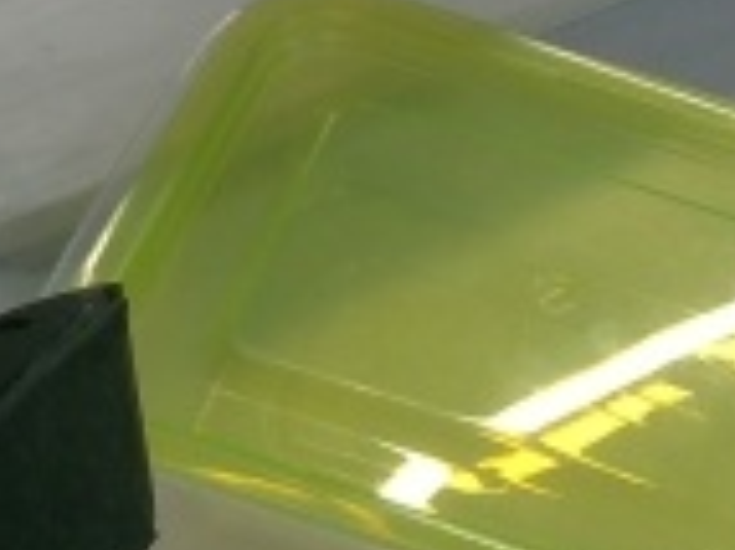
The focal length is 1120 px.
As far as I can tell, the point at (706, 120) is 21.7 centimeters from the camera.
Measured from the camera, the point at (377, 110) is 21.8 centimeters away.
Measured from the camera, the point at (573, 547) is 16.7 centimeters away.
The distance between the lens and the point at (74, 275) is 18.9 centimeters.
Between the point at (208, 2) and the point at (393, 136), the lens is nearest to the point at (393, 136).
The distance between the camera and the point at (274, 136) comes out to 21.2 centimeters.
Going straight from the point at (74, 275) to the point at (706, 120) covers 12.1 centimeters.
